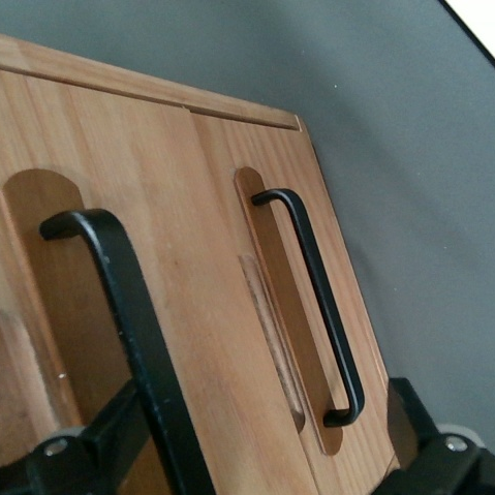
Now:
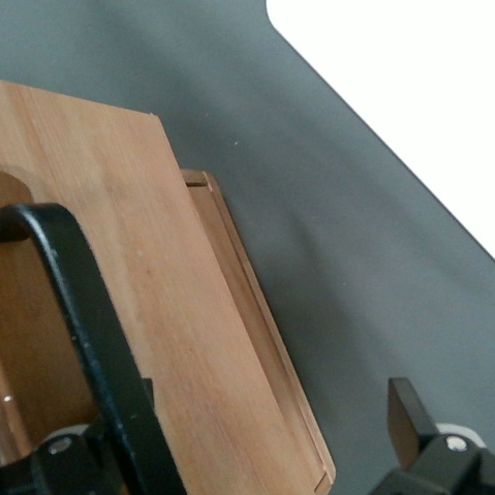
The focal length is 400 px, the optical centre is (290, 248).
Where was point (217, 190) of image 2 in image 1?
[307, 137]
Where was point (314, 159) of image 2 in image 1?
[427, 110]
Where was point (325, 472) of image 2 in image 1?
hidden
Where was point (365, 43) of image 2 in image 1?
out of view
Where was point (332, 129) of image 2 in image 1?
[454, 77]
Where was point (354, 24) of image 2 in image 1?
out of view
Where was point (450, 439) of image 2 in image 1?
on the gripper
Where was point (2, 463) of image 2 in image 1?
on the gripper
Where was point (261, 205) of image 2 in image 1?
[357, 156]
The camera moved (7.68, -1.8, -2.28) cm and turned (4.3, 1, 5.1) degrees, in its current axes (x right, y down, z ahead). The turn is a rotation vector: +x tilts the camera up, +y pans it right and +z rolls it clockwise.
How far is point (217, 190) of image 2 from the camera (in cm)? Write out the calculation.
Match in image 1: (307, 137)
Lens distortion: small
Corrected for the turn = (307, 137) rotated by (-4.3, -1, -5.1) degrees = (291, 168)
Shift in x = 291 - 217 = 74 px
Pixels from centre = 291 - 290 = 1 px
Depth = (focal length * move right - pixels from centre * move ahead) / shift = (400 * 7.68 - 1 * (-2.28)) / 74 = (3072 - (-2.28)) / 74 = 3074.28 / 74 = 41.5 cm
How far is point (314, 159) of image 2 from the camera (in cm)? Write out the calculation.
Match in image 1: (427, 110)
Lens distortion: small
Corrected for the turn = (427, 110) rotated by (-4.3, -1, -5.1) degrees = (405, 133)
Shift in x = 405 - 314 = 91 px
Pixels from centre = 405 - 290 = 115 px
Depth = (focal length * move right - pixels from centre * move ahead) / shift = (400 * 7.68 - 115 * (-2.28)) / 91 = (3072 - (-262.2)) / 91 = 3334.2 / 91 = 36.6 cm
